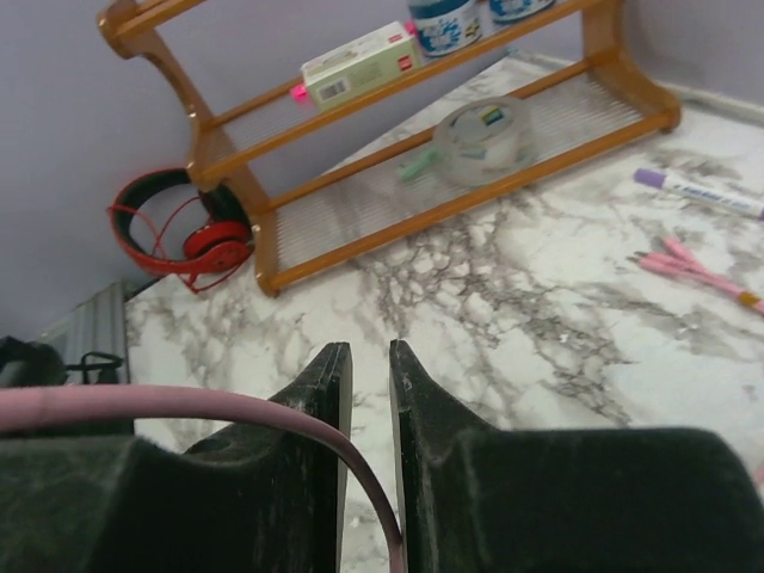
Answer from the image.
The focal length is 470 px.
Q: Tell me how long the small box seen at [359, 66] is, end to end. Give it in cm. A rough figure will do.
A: 11 centimeters
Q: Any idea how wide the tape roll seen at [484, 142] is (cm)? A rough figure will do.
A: 11 centimeters
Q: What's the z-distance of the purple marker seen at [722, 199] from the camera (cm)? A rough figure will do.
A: 41 centimeters
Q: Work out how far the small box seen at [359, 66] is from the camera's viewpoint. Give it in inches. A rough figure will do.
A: 18 inches
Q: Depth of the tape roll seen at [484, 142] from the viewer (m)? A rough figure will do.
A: 0.51 meters
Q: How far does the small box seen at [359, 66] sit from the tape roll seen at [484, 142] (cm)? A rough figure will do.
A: 15 centimeters
